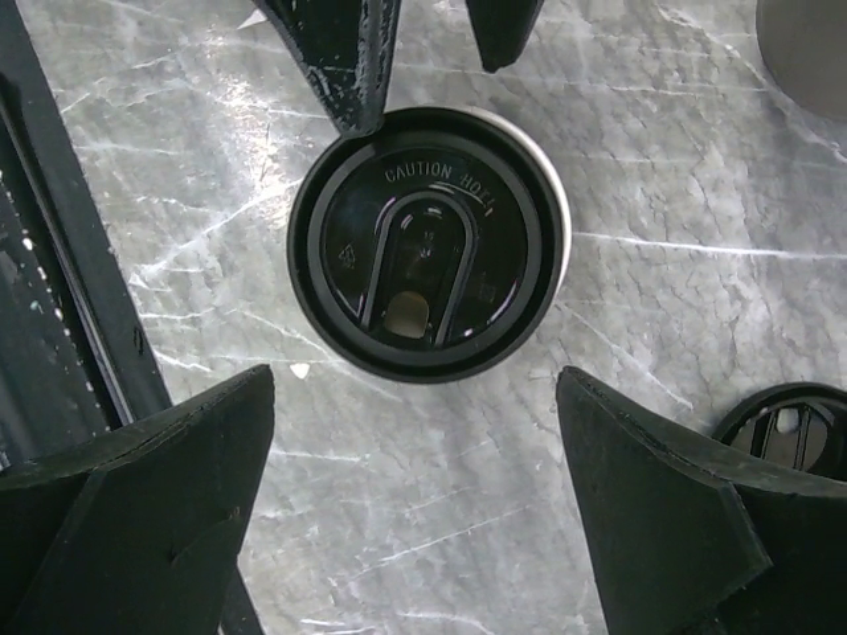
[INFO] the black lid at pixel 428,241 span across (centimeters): 8.5
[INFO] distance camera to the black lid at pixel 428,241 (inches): 6.1
